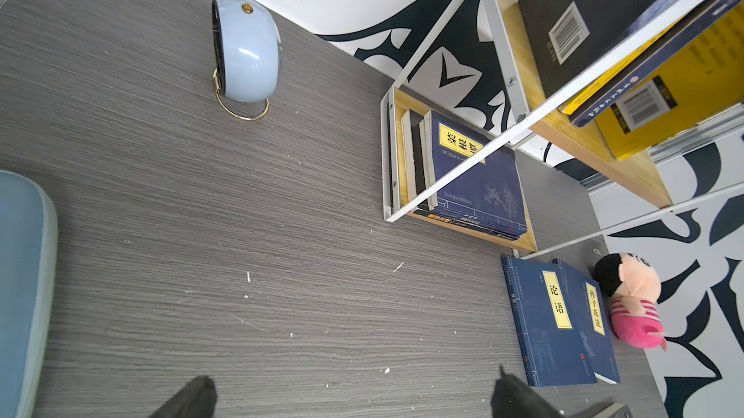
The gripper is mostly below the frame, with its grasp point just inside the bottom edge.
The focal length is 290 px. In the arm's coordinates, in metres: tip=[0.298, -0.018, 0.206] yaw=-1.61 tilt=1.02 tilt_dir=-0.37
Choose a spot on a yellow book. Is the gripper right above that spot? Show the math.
Yellow book: pixel (678, 81)
Spot straight below the gripper: (242, 391)
Gap right in the picture ≈ 0.278 m
Gap up in the picture ≈ 0.217 m
Picture right, in the arm's axes = (cos(yaw), sin(yaw)) = (cos(-1.61), sin(-1.61)) = (-0.039, -0.999)
Picture up, in the arm's axes = (-sin(yaw), cos(yaw)) = (0.999, -0.039)
Move = gap right × picture right + gap up × picture up = 0.278 × (-0.039, -0.999) + 0.217 × (0.999, -0.039) = (0.206, -0.286) m
Goal = tip + move = (0.298, -0.018) + (0.206, -0.286) = (0.504, -0.304) m
Distance to move = √(0.206² + (-0.286)²) = 0.352 m
Lined up (within 0.02 m)? 0.352 ≥ 0.02, so no
